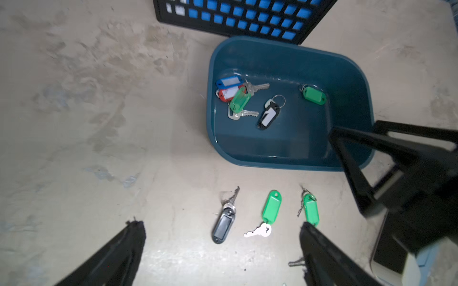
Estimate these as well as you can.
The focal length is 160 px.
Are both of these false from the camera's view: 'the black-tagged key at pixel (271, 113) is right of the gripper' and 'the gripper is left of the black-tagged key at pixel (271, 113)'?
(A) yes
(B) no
(B)
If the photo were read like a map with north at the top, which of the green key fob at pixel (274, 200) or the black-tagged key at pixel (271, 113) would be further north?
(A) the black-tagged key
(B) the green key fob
(A)
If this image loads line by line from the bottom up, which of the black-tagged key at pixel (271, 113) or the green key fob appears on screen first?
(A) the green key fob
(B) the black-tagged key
(A)
